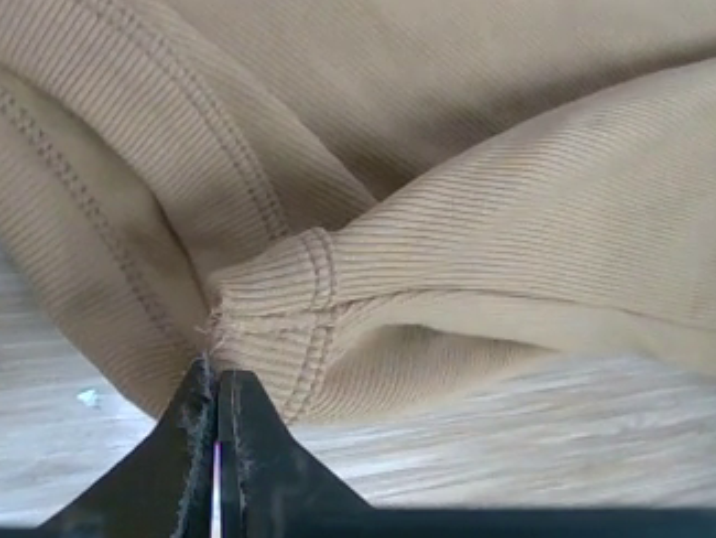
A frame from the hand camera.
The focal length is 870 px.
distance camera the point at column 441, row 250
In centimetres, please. It's roughly 20.2 centimetres from the lens.
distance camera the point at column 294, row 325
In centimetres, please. It's roughly 16.9 centimetres from the lens.
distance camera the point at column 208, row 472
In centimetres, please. It's roughly 10.0 centimetres from the lens.
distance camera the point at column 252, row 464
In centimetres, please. It's roughly 9.9 centimetres from the lens.
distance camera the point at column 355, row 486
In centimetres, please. It's roughly 22.7 centimetres from the lens.
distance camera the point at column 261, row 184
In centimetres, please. It's roughly 18.1 centimetres from the lens.
